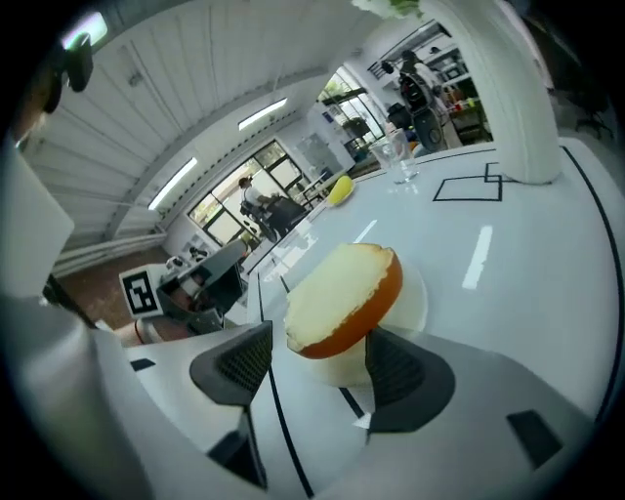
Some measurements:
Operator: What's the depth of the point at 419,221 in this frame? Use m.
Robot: Close to 0.175 meters.
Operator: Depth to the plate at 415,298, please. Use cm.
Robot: It's about 10.7 centimeters away.
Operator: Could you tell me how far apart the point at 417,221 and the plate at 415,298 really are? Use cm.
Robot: Around 12.1 centimeters, point to point.
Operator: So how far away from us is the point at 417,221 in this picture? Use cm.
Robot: Approximately 17.7 centimeters.
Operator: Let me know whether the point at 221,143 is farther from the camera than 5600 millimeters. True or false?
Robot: False
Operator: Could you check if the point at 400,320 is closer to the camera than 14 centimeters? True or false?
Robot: True
